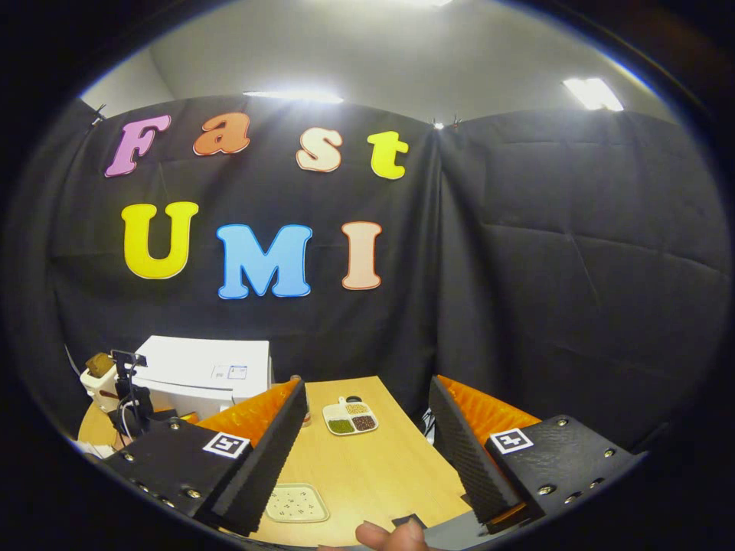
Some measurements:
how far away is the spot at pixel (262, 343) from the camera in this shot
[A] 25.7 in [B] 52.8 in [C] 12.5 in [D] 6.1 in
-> [A]
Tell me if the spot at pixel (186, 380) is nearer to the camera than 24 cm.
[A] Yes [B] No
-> [B]
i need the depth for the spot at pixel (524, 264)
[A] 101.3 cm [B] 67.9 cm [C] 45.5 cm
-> [B]
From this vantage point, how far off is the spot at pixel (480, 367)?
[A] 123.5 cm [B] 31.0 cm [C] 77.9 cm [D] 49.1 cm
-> [C]
